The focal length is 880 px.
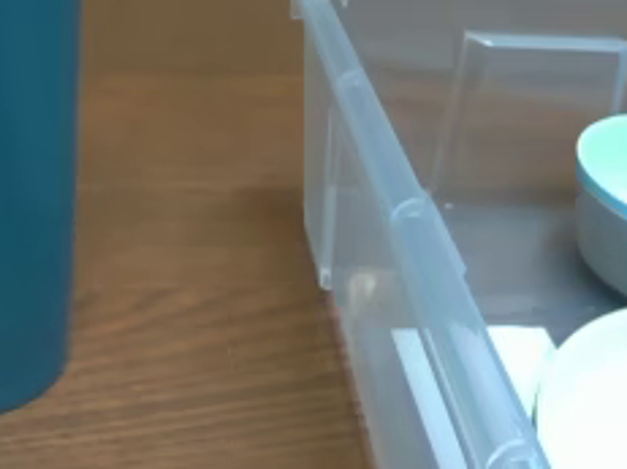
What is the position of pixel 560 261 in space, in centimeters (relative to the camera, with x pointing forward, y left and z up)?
(44.0, -12.3, -1.3)

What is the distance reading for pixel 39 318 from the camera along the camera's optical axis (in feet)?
1.06

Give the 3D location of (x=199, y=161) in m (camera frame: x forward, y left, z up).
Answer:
(0.504, 0.065, 0.042)

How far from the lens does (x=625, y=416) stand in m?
0.33

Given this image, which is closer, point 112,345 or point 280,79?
point 112,345

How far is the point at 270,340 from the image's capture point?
37.9cm

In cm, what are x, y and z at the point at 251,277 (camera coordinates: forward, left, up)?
(41.6, 2.9, -2.0)

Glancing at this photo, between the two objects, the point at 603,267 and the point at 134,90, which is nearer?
the point at 603,267

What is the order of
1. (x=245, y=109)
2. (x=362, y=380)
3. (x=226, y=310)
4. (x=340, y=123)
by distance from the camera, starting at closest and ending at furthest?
(x=340, y=123)
(x=362, y=380)
(x=226, y=310)
(x=245, y=109)

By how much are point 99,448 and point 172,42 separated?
0.35 m

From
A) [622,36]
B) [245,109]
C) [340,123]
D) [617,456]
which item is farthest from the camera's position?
[245,109]

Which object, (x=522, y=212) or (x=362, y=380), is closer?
(x=362, y=380)

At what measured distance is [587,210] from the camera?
1.324 ft

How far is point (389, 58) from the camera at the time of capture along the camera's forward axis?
432mm

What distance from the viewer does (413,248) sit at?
209 millimetres

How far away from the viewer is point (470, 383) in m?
0.18

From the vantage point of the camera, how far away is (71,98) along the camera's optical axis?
11.28 inches

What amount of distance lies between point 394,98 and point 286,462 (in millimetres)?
199

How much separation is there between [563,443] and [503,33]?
8.48 inches

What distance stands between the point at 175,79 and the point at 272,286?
0.777 ft

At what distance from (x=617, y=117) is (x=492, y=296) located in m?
0.12

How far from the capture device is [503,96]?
451 millimetres

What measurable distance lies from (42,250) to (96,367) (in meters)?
0.07
